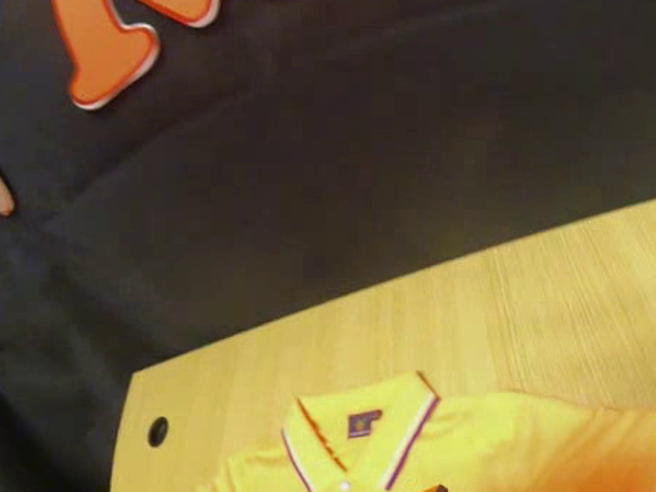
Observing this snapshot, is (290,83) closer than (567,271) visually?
Yes

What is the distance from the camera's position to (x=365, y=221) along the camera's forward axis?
1.662ft

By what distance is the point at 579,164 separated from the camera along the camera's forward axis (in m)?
0.409

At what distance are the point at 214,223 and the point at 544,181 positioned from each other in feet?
1.209

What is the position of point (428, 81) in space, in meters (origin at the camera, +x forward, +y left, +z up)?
(0.372, -0.072, 0.161)

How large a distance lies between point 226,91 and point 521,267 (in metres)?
0.376

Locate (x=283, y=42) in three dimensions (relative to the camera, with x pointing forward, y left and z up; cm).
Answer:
(36.2, 5.9, 19.0)

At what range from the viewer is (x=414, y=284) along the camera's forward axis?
0.549 metres

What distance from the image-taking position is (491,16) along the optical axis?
1.038 feet

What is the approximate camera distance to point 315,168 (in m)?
0.460

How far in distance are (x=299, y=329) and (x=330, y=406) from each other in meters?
0.163

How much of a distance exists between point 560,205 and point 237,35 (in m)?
0.391

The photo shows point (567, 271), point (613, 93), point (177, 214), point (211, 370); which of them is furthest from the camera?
point (211, 370)

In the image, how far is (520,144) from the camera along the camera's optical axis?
405mm

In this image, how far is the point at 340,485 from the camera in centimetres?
38.0

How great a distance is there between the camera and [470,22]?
32.4cm

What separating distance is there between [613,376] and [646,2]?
374 mm

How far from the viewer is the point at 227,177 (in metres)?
0.478

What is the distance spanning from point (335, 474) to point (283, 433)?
0.329 ft

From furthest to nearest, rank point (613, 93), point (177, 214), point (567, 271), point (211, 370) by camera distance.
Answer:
point (211, 370)
point (177, 214)
point (567, 271)
point (613, 93)

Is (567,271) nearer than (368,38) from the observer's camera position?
No

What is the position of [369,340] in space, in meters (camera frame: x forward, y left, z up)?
(0.521, -0.045, -0.121)

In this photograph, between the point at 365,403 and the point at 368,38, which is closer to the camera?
the point at 368,38
